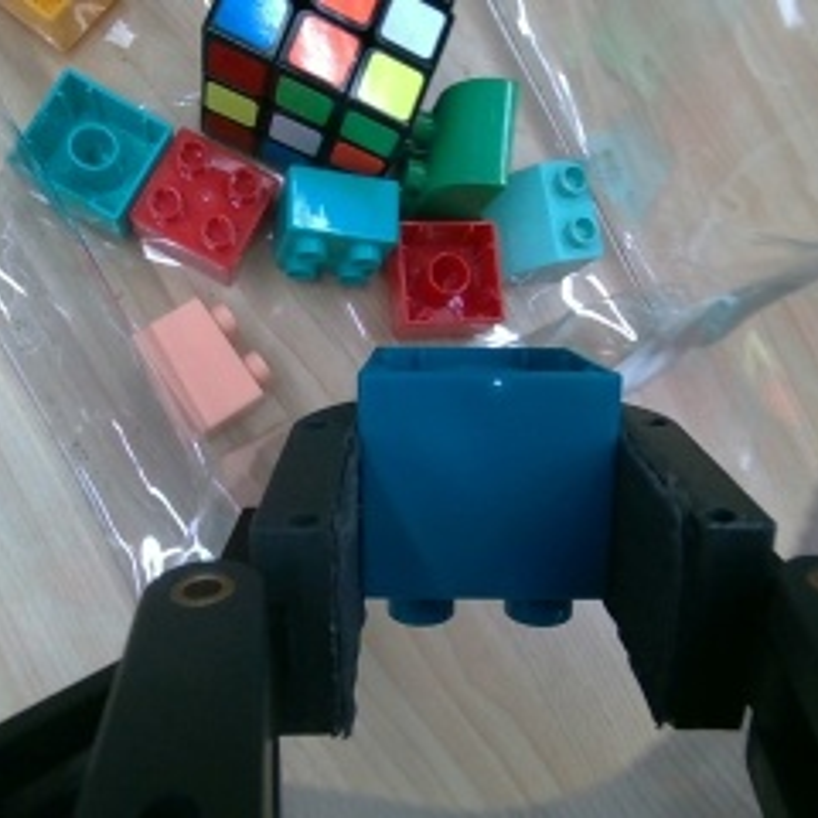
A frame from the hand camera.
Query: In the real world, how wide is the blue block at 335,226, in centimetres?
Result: around 3.3 cm
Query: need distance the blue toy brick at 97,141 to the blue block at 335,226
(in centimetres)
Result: around 7.1 cm
